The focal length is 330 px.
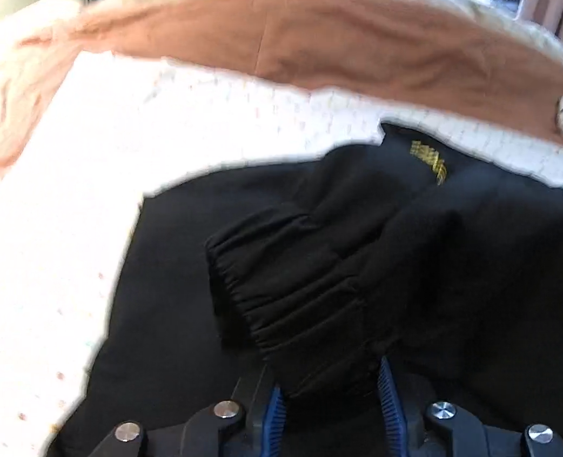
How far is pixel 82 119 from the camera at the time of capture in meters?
0.388

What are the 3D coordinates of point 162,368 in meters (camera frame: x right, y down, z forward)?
(-0.065, 0.071, 0.158)

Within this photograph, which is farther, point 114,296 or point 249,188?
point 249,188

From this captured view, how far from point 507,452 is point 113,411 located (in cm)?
16.9

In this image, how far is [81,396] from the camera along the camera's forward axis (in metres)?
0.160

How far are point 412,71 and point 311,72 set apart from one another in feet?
0.518

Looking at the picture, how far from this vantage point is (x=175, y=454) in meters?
0.063

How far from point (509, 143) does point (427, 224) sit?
1.328ft

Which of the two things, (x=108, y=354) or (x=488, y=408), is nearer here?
(x=488, y=408)

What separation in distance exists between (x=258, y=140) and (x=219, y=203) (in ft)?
0.411

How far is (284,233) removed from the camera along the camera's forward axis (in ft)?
0.407

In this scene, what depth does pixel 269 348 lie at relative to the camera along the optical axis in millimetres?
105

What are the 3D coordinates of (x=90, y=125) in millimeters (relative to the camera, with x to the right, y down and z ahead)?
(-261, -143, 384)

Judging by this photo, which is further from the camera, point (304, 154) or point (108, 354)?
point (304, 154)

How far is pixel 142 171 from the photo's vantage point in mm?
315

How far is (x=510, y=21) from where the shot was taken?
474 millimetres

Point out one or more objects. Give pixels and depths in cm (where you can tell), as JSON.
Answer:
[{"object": "white flowered sheet", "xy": [64, 233], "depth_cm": 25.7}, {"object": "orange blanket", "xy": [333, 44], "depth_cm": 44.2}, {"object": "large black garment", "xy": [522, 276]}]

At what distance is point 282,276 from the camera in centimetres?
11.6
